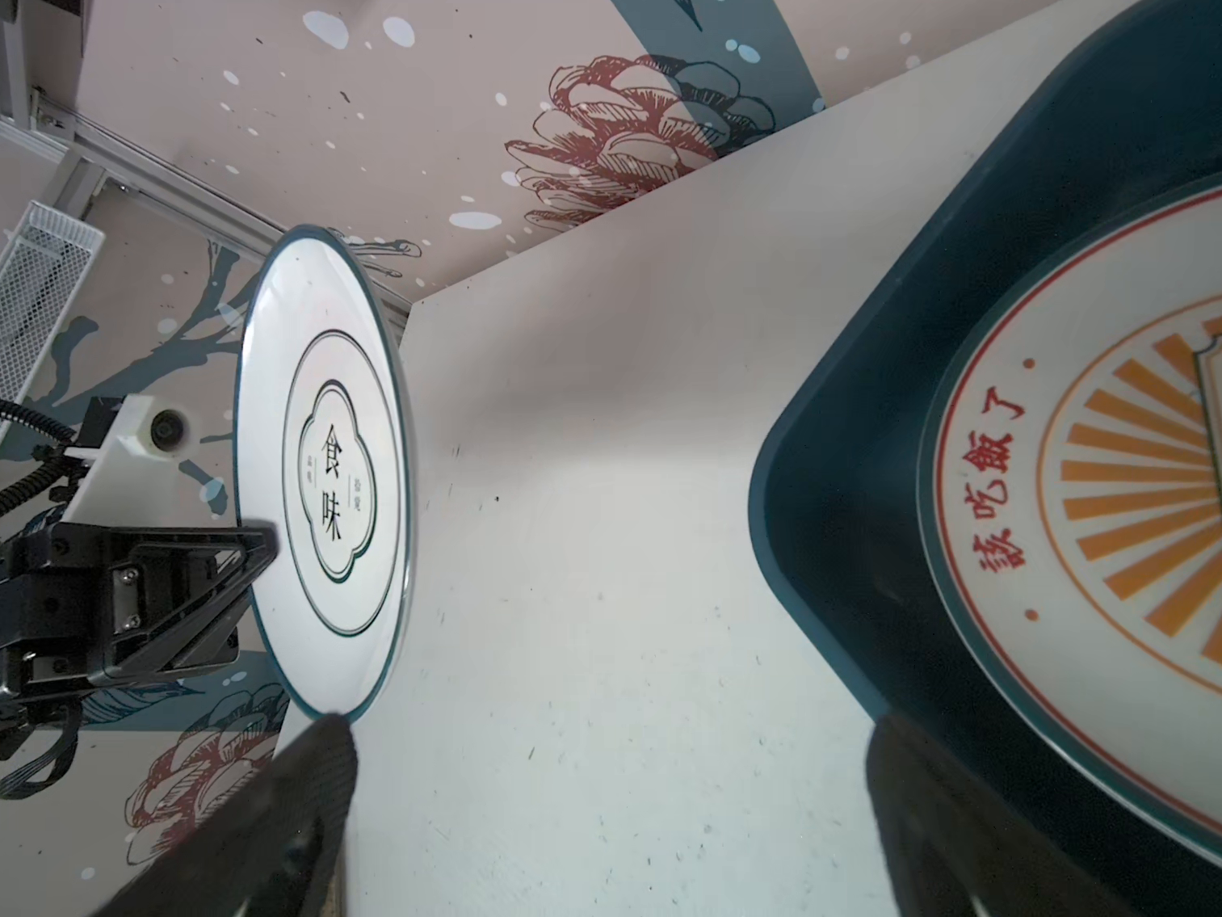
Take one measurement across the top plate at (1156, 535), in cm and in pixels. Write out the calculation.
Actual span ~ 16.8 cm
Edges: (1154, 212), (1154, 822)
Span in pixels = 822 - 212 = 610 px
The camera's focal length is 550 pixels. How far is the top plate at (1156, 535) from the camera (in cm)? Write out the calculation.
Distance from the camera = focal length * actual span / span in pixels = 550 * 16.8 / 610 = 15.1 cm
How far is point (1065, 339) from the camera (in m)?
0.19
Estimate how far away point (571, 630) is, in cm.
37.0
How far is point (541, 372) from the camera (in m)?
0.49
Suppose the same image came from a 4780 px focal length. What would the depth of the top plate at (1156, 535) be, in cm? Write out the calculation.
Distance from the camera = focal length * actual span / span in pixels = 4780 * 16.8 / 610 = 131.6 cm
